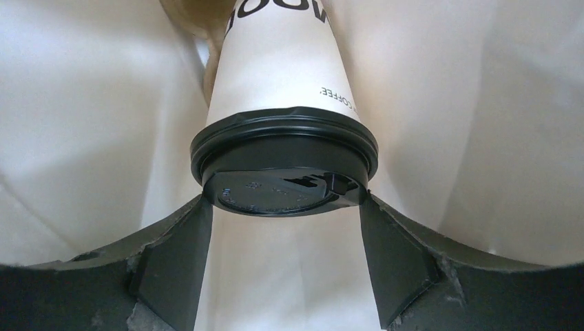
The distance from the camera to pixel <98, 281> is 59 mm.
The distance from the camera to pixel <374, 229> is 123 mm.
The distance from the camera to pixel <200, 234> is 123 mm.
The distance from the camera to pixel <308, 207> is 161 mm.
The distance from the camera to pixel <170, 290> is 93 mm.
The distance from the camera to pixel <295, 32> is 162 mm.
